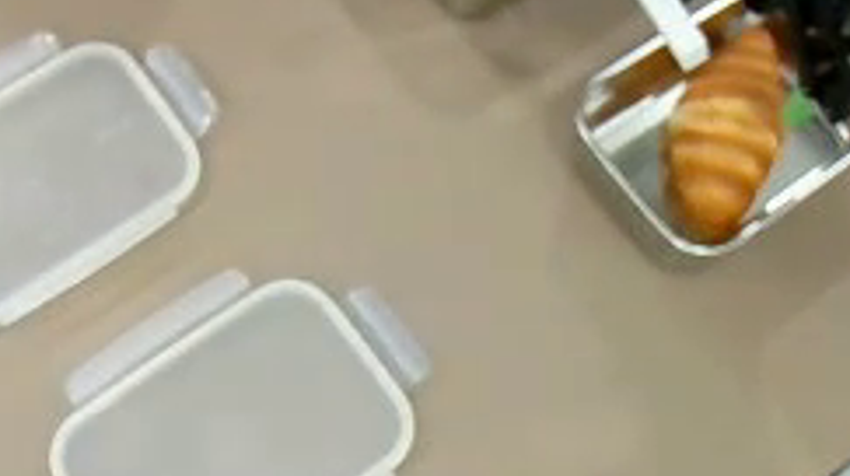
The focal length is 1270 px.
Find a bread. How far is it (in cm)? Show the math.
Position in the image: (725, 131)
Opposite edges: (675, 108), (777, 154)
Size in pixels = sqrt((777 - 675)**2 + (154 - 108)**2) = 112 px
True size ~ 6.7 cm
Distance = focal length * true size / size in pixels = 1270 * 6.7 / 112 = 76.0 cm
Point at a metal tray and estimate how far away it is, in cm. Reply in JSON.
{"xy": [631, 96], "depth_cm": 75.8}
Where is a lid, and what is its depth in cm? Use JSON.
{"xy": [50, 162], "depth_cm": 73.3}
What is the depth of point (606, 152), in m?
0.766
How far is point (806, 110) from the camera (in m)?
0.787
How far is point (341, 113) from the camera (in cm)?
76.4
